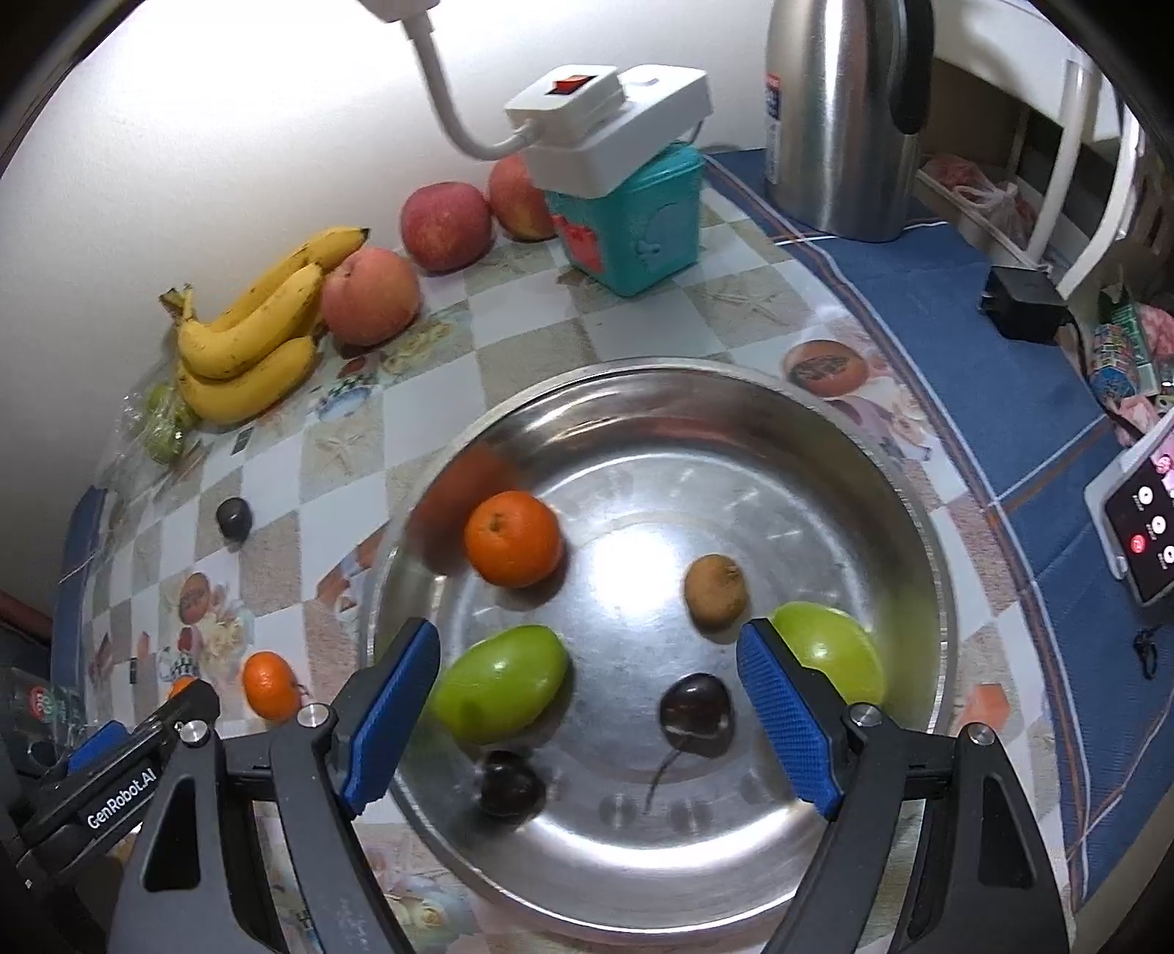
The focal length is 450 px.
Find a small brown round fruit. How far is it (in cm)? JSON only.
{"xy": [715, 584], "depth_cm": 15.7}
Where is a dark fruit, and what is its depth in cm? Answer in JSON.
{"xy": [511, 787], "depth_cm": 14.5}
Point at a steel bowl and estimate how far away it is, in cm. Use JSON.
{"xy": [658, 465], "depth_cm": 20.5}
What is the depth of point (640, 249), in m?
0.224
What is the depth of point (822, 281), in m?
0.237
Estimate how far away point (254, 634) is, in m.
0.214
